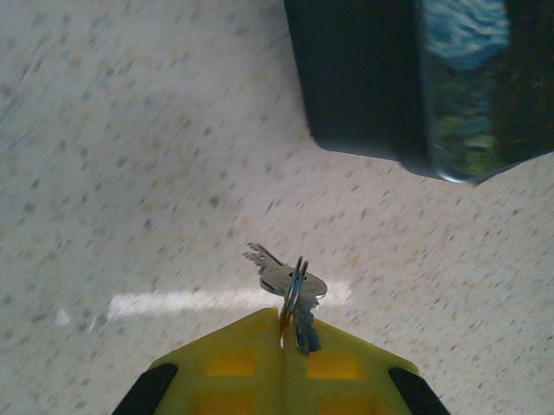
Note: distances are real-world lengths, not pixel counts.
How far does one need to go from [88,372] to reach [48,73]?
11.9cm

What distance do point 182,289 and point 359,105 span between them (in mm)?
104

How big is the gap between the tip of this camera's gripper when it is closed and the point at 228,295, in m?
0.07

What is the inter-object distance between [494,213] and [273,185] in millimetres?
136

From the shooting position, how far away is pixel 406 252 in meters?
0.18

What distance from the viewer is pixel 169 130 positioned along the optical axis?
130 mm

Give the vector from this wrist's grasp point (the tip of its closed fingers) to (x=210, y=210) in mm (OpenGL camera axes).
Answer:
(-29, 33, -49)

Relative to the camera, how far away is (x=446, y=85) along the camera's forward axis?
76 mm

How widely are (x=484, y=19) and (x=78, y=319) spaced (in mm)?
166

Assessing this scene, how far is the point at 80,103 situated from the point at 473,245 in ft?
0.68

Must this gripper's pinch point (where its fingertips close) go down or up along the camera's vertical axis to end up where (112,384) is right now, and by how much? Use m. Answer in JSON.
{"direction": "down", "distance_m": 0.043}

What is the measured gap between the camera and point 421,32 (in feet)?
0.24

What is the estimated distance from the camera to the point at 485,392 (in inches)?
8.95

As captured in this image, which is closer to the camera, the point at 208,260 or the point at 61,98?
the point at 61,98

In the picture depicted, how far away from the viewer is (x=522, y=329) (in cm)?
22.5

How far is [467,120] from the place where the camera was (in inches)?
3.11

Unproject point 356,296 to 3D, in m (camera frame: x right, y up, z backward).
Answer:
(0.041, -0.047, -0.176)

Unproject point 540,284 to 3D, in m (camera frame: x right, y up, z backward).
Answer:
(0.174, -0.051, -0.220)

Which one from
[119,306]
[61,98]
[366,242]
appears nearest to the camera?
[61,98]

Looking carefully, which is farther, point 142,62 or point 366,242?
point 366,242

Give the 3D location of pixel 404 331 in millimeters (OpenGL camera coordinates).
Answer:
(73, -71, -192)

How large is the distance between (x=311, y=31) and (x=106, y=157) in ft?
0.29

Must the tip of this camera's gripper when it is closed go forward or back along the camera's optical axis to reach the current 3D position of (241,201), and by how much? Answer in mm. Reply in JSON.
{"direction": "forward", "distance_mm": 52}

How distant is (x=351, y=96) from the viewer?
0.11 metres

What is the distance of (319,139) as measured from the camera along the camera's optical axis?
143mm

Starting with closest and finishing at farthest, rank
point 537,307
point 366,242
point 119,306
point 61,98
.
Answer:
point 61,98, point 119,306, point 366,242, point 537,307

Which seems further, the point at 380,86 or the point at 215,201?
the point at 215,201
